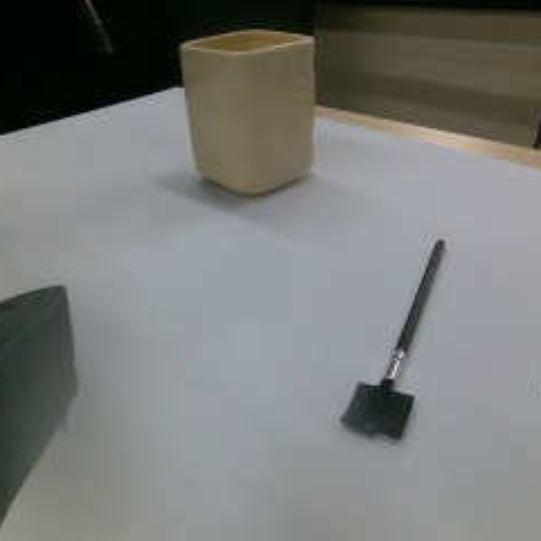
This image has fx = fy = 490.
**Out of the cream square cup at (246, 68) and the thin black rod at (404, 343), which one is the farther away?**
cream square cup

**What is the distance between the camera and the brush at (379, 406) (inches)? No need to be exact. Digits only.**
8

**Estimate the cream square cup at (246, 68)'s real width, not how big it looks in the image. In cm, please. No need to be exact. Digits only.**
10

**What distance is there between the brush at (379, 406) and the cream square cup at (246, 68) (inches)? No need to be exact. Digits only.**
9

